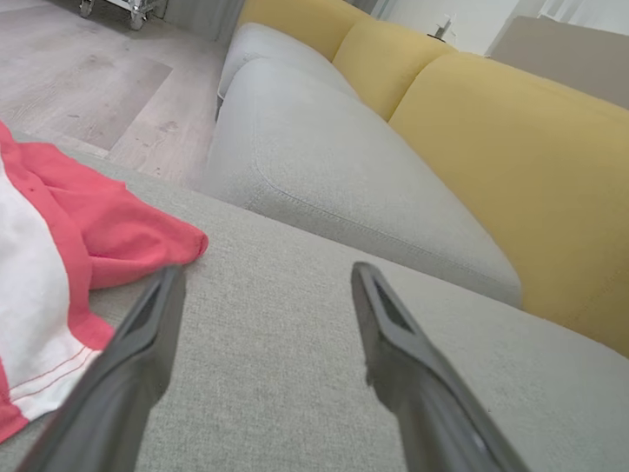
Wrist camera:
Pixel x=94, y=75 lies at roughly 1.54 m from the camera.
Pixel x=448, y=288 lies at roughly 0.50 m from the camera.
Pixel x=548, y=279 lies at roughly 0.82 m from the camera.
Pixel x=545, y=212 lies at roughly 0.89 m from the camera.
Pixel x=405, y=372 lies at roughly 0.08 m from the camera.
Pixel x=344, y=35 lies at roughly 2.60 m from the camera.
